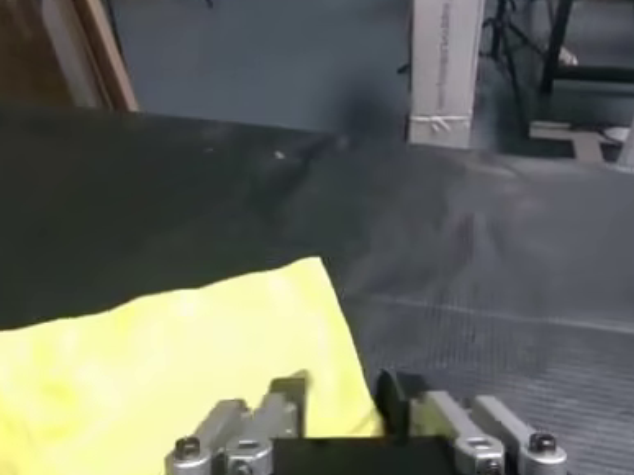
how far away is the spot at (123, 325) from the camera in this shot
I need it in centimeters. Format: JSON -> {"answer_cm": 25.5}
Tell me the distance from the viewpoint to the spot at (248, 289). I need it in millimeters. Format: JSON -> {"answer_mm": 265}
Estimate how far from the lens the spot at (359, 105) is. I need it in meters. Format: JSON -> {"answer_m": 2.081}
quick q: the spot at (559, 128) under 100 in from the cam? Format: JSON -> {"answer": true}
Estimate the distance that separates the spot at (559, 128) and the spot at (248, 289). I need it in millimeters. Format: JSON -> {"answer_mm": 1835}
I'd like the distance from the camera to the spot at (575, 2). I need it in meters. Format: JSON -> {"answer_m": 2.613}
